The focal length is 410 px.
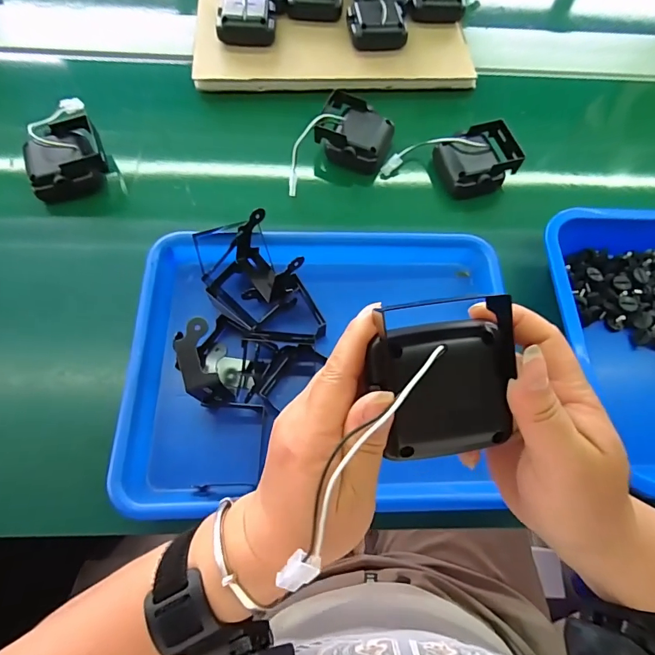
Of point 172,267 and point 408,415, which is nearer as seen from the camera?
point 408,415

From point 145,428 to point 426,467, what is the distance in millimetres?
222

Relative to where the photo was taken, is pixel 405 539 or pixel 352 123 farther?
pixel 405 539

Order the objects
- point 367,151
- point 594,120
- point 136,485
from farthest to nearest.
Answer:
point 594,120, point 367,151, point 136,485

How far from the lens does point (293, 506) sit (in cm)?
18.9

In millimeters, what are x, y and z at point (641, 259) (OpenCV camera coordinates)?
(325, -70, 422)

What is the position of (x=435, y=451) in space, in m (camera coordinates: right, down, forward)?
(0.053, 0.060, 0.200)

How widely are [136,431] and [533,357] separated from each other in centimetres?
29.1

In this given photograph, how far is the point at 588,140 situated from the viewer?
1055 mm

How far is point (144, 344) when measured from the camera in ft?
1.15

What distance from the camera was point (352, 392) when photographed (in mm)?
194

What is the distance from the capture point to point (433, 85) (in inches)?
20.69

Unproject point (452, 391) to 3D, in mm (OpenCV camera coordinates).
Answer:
(61, 31, 199)

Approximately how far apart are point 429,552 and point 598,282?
1.212 feet

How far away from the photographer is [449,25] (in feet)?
1.85

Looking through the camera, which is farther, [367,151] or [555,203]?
[555,203]

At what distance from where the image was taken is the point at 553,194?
500 millimetres

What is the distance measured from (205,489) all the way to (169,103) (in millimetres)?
446

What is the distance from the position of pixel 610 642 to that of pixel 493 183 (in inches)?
16.34

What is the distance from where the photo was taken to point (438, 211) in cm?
50.2

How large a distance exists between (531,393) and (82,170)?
47.2 centimetres

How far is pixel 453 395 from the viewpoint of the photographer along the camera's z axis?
0.654 ft

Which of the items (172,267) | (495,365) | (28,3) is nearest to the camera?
(495,365)
